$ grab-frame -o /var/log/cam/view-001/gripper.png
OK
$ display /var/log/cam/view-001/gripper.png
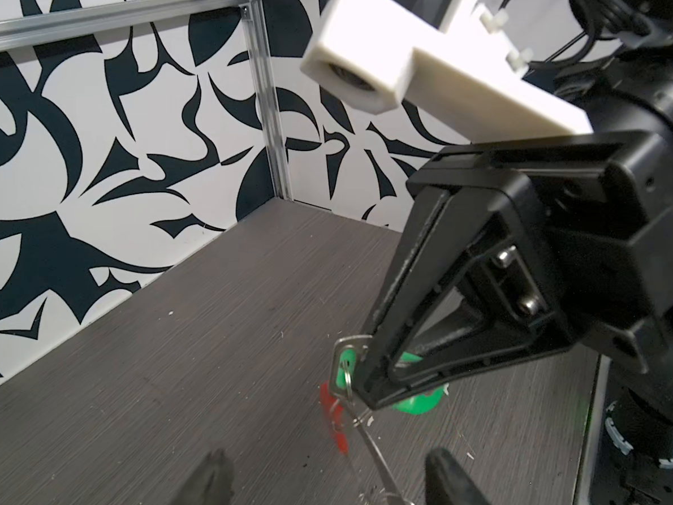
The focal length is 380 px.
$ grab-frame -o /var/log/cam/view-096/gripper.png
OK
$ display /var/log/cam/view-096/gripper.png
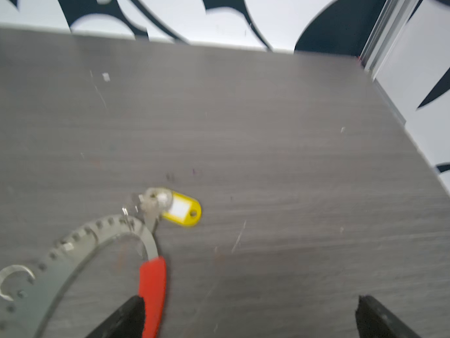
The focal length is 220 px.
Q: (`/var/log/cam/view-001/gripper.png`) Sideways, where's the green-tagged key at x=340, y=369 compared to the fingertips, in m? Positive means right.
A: 0.008
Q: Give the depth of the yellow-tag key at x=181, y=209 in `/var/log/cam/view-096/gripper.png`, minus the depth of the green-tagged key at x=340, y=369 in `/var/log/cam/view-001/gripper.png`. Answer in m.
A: 0.041
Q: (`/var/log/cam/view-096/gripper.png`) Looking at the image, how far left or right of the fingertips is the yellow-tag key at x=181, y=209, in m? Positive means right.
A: -0.060
